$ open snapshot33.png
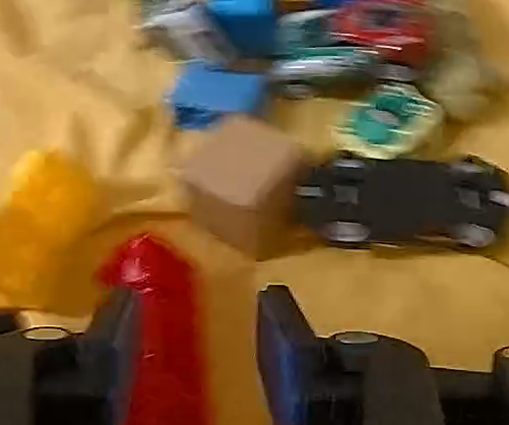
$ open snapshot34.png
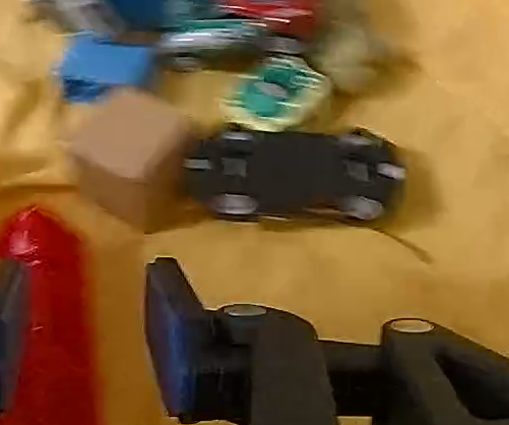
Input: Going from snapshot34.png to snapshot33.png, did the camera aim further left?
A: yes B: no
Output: A: yes
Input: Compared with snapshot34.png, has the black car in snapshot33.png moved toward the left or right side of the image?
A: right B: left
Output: A: right
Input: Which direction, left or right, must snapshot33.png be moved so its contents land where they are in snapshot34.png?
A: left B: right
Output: A: left
